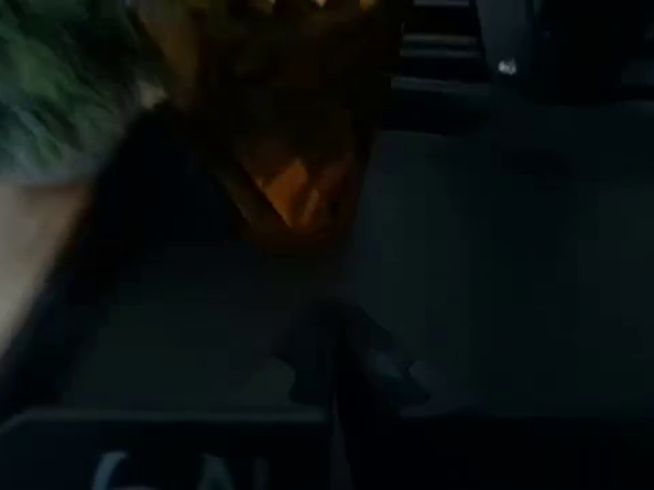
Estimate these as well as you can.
Operator: Relative to the camera, is point column 504, row 358 nearer than point column 508, row 225?
Robot: Yes.
Operator: How far is point column 606, row 132 from me, looking through this camera?
Robot: Point column 606, row 132 is at a depth of 23.0 centimeters.
Operator: How far back from the lens is point column 210, row 256?
Robot: From the lens, point column 210, row 256 is about 19.1 centimeters away.
Operator: distance camera point column 3, row 266
Robot: From where the picture was taken, point column 3, row 266 is about 18.5 centimeters away.
Operator: How far from the camera would you say point column 66, row 42 is?
Robot: Point column 66, row 42 appears at a camera distance of 15.4 centimeters.
Operator: Distance from camera to point column 59, row 351: does it exceed 10 centimeters?
Robot: Yes.
Operator: If I drew a straight line from point column 59, row 351 to point column 504, row 358, how long would it be?
Robot: Going straight from point column 59, row 351 to point column 504, row 358 covers 17.2 centimeters.
